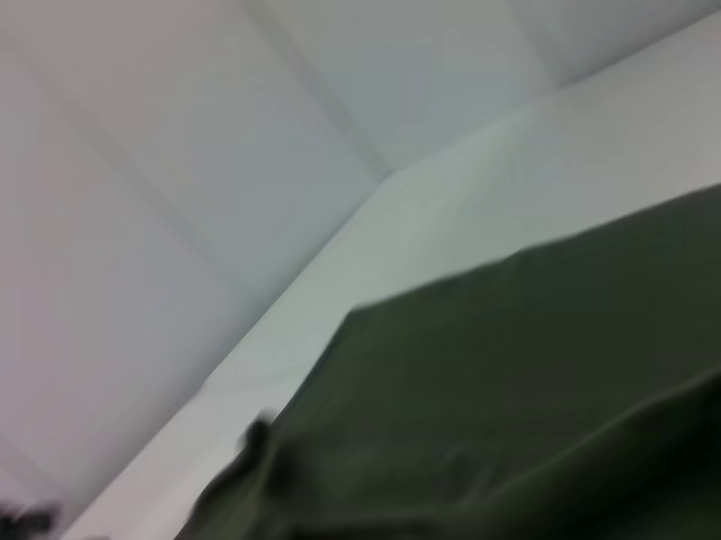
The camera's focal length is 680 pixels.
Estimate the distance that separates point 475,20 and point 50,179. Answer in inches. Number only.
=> 25.7
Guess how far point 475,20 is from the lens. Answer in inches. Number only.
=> 40.4
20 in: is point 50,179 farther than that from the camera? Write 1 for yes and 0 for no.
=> 1
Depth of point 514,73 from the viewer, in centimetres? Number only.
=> 105.5
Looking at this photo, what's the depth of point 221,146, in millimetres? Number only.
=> 1145
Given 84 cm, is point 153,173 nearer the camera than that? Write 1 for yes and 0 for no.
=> 0
